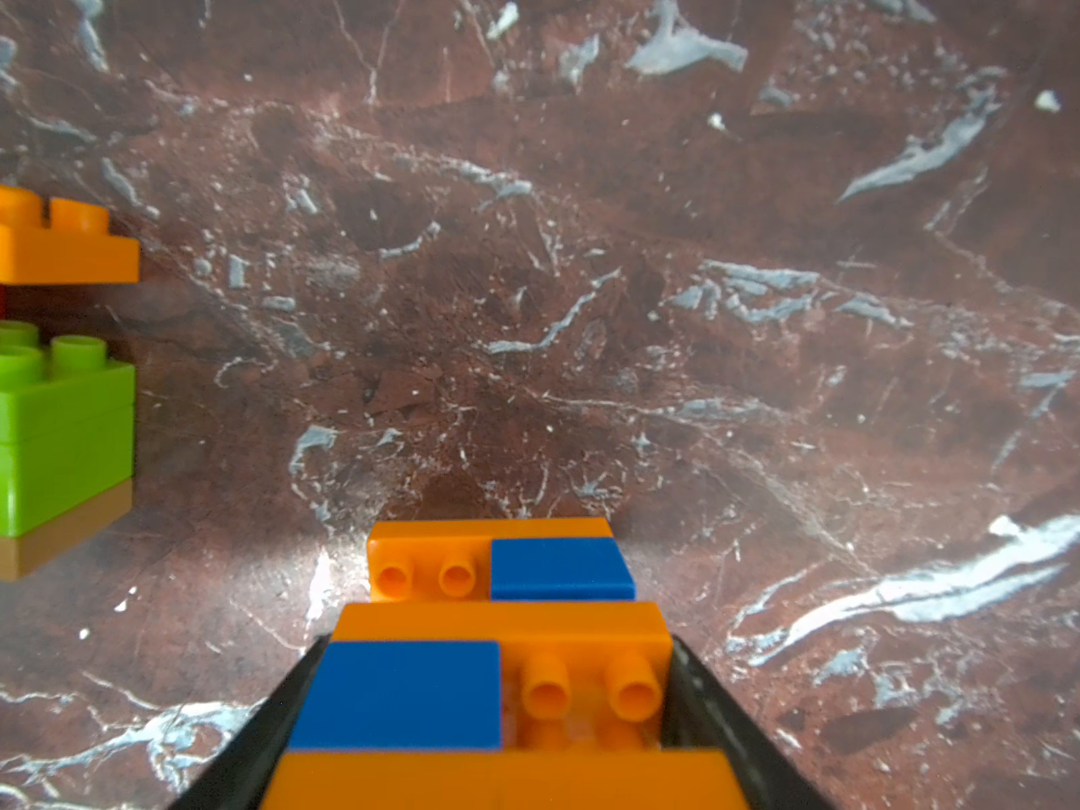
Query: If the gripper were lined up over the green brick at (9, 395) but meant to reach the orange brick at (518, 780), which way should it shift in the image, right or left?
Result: Right
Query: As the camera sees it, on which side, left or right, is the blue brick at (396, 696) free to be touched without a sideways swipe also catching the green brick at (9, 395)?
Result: Right
